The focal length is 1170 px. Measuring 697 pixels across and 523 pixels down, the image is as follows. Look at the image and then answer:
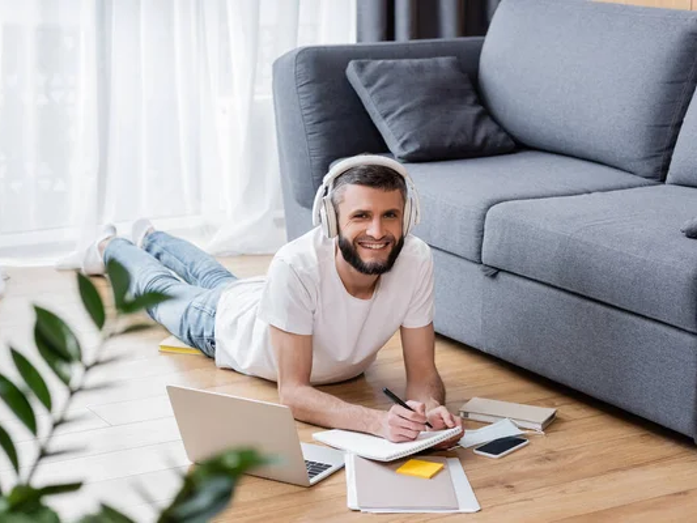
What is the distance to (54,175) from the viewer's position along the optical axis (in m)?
4.32

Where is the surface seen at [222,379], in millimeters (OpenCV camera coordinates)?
(-336, 317, 3122)

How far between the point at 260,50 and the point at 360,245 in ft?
7.15

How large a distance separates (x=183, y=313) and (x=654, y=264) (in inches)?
52.0

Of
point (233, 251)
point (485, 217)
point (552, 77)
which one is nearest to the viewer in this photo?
point (485, 217)

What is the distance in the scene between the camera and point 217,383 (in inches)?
122

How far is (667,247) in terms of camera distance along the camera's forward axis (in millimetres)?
2631

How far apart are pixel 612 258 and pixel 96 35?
7.47 ft

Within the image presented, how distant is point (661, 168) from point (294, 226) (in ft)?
4.08

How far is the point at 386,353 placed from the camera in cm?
337

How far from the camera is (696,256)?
2545 mm

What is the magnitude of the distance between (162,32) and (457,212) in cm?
170

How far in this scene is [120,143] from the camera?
4.43 meters

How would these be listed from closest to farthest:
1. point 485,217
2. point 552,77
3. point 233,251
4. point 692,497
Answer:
point 692,497 → point 485,217 → point 552,77 → point 233,251

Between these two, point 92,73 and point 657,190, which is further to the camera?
point 92,73

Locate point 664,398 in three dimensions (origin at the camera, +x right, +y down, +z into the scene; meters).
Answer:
(0.71, 0.31, 2.63)

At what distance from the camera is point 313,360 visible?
9.45 ft

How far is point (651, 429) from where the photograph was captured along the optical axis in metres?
2.78

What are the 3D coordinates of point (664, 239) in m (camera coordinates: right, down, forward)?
(0.72, -0.05, 2.68)

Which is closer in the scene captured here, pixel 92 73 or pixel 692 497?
pixel 692 497

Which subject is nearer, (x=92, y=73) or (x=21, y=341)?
(x=21, y=341)

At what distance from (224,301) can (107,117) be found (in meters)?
1.50

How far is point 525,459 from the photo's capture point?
2.62m
